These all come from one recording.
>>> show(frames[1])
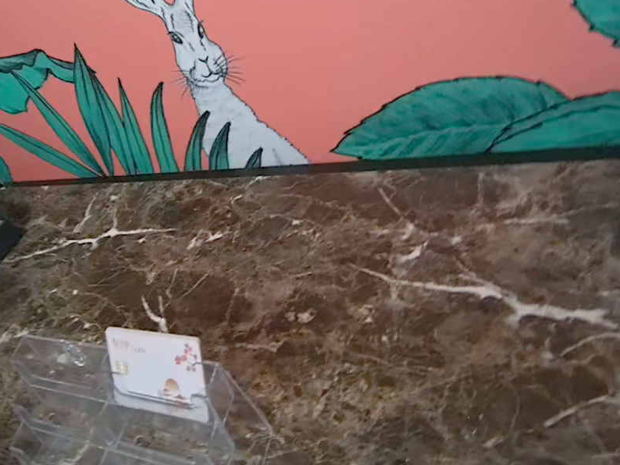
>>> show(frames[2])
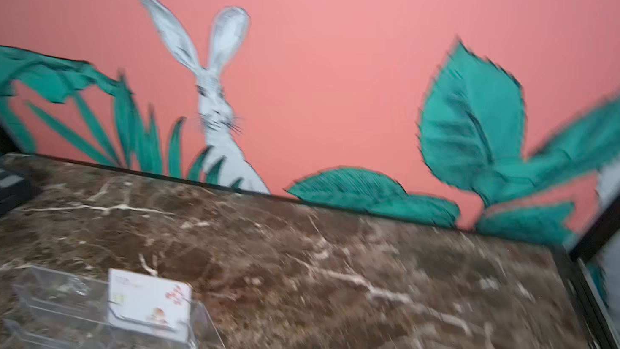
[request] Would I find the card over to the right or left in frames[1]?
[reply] Left
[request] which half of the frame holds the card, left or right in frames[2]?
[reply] Left
